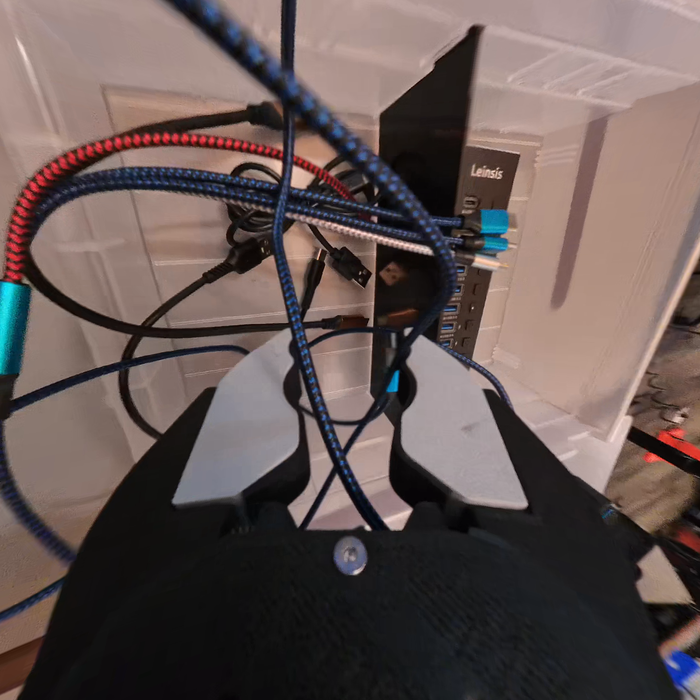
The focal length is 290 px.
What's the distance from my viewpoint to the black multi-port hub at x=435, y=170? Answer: 5.1 inches
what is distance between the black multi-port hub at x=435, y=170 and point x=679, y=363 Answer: 111.9 inches
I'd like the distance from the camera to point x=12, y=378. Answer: 3.3 inches
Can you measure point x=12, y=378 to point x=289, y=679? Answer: 4.1 inches
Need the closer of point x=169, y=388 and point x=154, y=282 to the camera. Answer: Point x=154, y=282
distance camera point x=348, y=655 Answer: 1.6 inches
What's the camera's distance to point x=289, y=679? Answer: 1.5 inches
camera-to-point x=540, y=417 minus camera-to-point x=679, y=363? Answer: -68.4 inches
